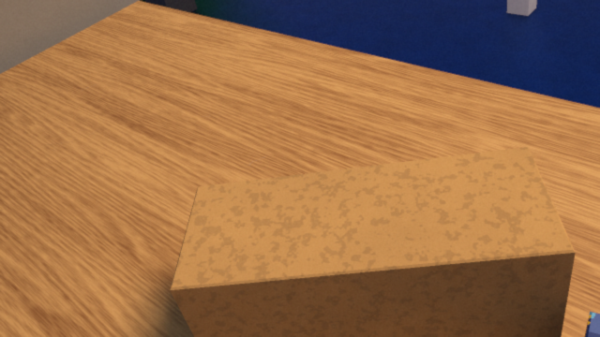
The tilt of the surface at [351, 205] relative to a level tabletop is 0°.
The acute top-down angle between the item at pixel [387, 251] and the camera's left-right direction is 2°.
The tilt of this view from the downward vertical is 52°.
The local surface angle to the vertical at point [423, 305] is 0°.
